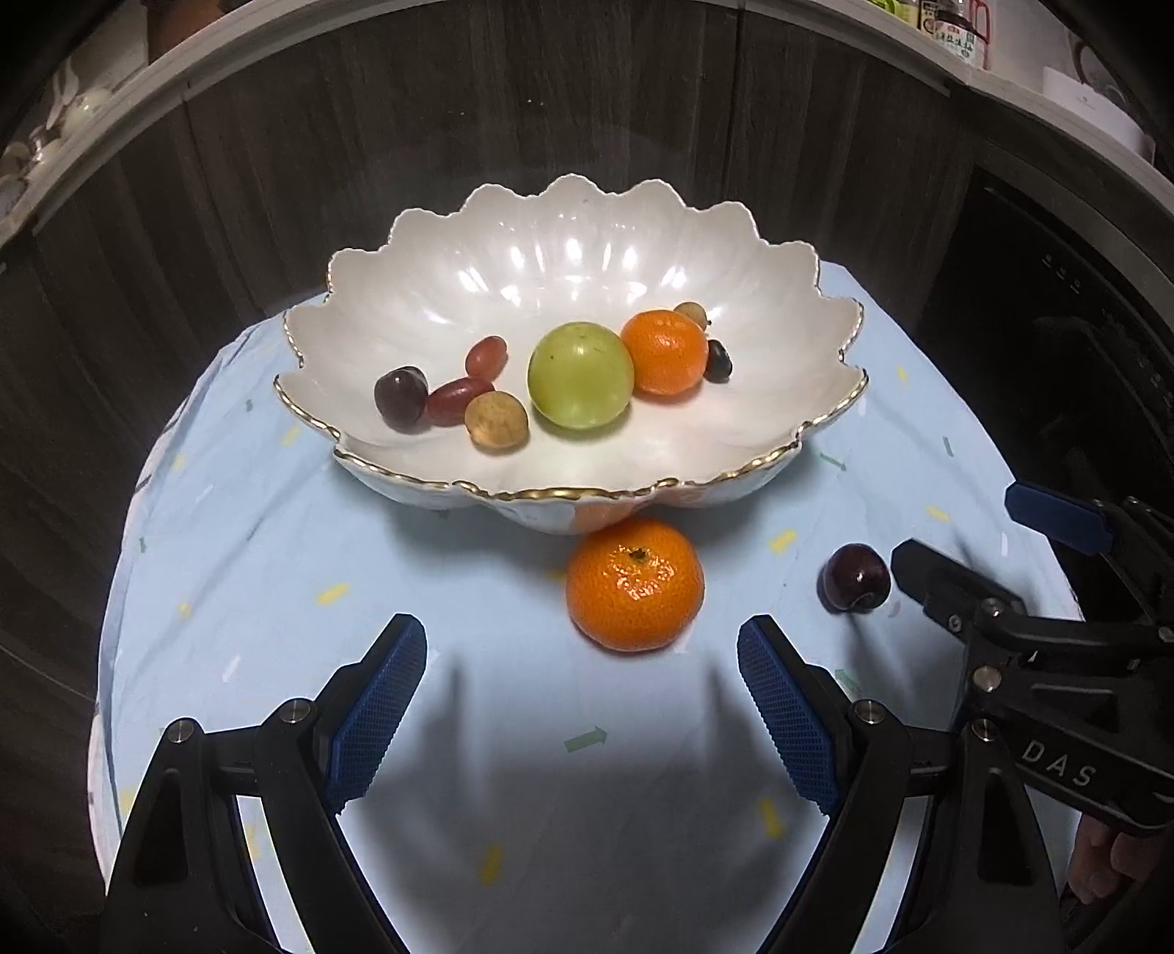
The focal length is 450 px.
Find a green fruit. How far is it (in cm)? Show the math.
Location: (580, 376)
Opposite edges: (527, 376), (633, 376)
Apparent span = 633 − 527 = 106 px
Real span ≈ 4.6 cm
Distance from the camera = focal length × real span / apparent span = 450 × 4.6 / 106 = 19.5 cm
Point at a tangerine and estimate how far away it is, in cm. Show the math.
Location: (633, 574)
Opposite edges: (570, 613), (699, 560)
Apparent span = √((699 − 570)² + (613 − 560)²) = 139 px
Real span ≈ 4.7 cm
Distance from the camera = focal length × real span / apparent span = 450 × 4.7 / 139 = 15.2 cm
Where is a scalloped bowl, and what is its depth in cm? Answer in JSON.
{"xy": [511, 266], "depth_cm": 28.1}
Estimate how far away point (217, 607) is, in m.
0.16
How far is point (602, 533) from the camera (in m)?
0.15
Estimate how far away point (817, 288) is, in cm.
20.4
